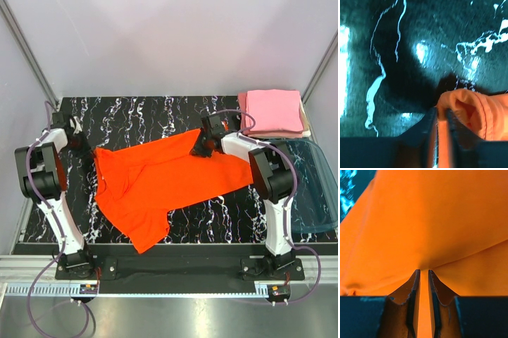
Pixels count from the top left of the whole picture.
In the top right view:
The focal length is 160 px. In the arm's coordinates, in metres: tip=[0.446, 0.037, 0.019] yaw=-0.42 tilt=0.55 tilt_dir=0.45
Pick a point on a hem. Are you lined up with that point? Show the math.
Hem: pixel (476, 115)
Spot straight below the gripper: (441, 112)
Offset right in the picture ~ 0.023 m
Offset up in the picture ~ 0.005 m
Picture right, in the arm's axes = (cos(yaw), sin(yaw)) = (cos(-0.42), sin(-0.42)) = (0.913, -0.408)
Picture up, in the arm's axes = (-sin(yaw), cos(yaw)) = (0.408, 0.913)
Move = offset right * picture right + offset up * picture up = 0.023 * (0.913, -0.408) + 0.005 * (0.408, 0.913) = (0.023, -0.005) m
New position = tip + move = (0.446, 0.037) + (0.023, -0.005) = (0.469, 0.032) m
Length of the move = sqrt(0.023**2 + (-0.005)**2) = 0.024 m
Lined up (within 0.02 m)? 0.024 >= 0.02, so no
